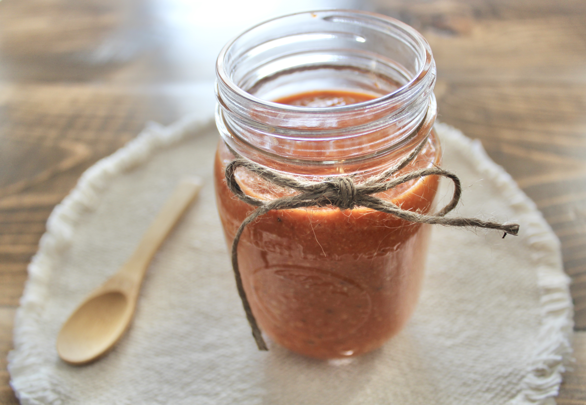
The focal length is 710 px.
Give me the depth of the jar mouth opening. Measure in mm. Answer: approximately 217 mm
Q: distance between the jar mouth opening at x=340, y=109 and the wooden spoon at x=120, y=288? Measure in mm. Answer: approximately 152 mm
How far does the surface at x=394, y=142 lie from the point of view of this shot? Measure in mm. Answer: approximately 234 mm
